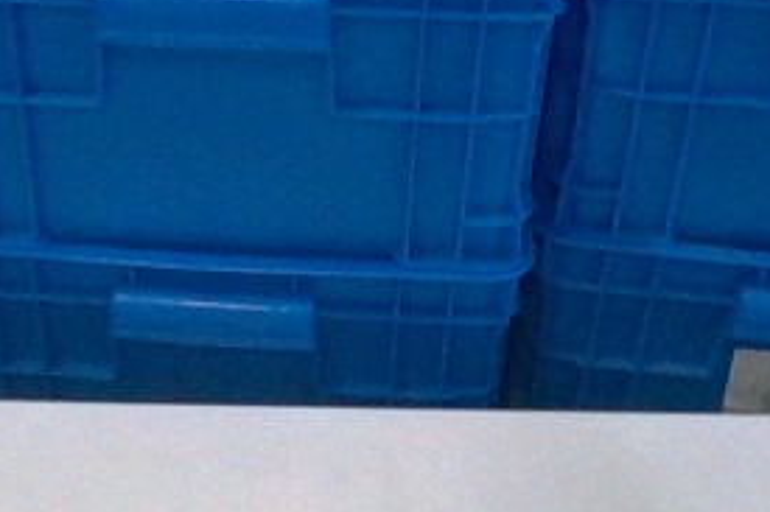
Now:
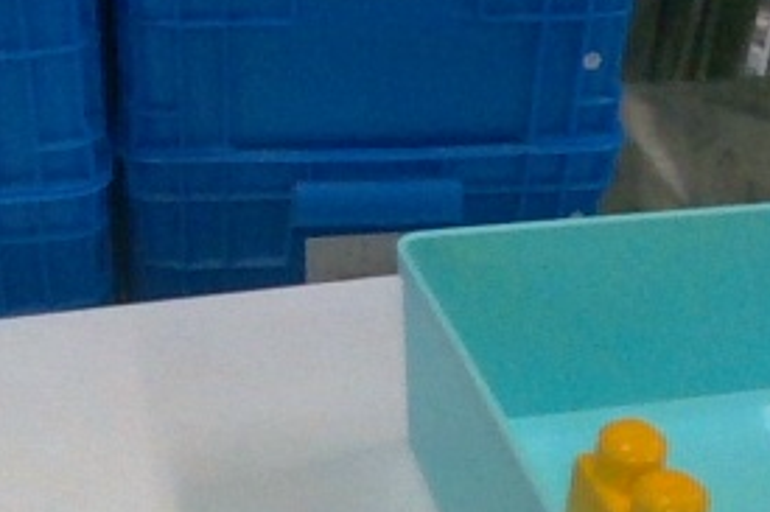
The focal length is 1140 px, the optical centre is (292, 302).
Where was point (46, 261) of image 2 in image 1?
[445, 344]
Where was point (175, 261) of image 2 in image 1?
[577, 355]
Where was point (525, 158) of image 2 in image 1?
out of view
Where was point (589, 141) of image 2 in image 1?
out of view
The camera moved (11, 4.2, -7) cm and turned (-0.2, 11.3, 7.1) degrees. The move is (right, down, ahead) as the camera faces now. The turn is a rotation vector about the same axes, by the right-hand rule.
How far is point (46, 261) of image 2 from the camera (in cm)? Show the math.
In image 1: (445, 344)
Lens distortion: small
Without the rotation = (445, 344) rotated by (0.2, -11.3, -7.1) degrees = (223, 335)
Parallax in x = 223 - 46 = 177 px
Pixels from centre = 223 - 292 = -69 px
Depth = (focal length · move right - pixels from centre · move ahead) / parallax = (1140 · 11 - (-69) · (-7)) / 177 = (12540 - 483) / 177 = 12057 / 177 = 68.1 cm
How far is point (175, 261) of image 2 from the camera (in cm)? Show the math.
In image 1: (577, 355)
Lens distortion: small
Without the rotation = (577, 355) rotated by (0.2, -11.3, -7.1) degrees = (351, 329)
Parallax in x = 351 - 175 = 176 px
Pixels from centre = 351 - 292 = 59 px
Depth = (focal length · move right - pixels from centre · move ahead) / parallax = (1140 · 11 - 59 · (-7)) / 176 = (12540 - (-413)) / 176 = 12953 / 176 = 73.6 cm
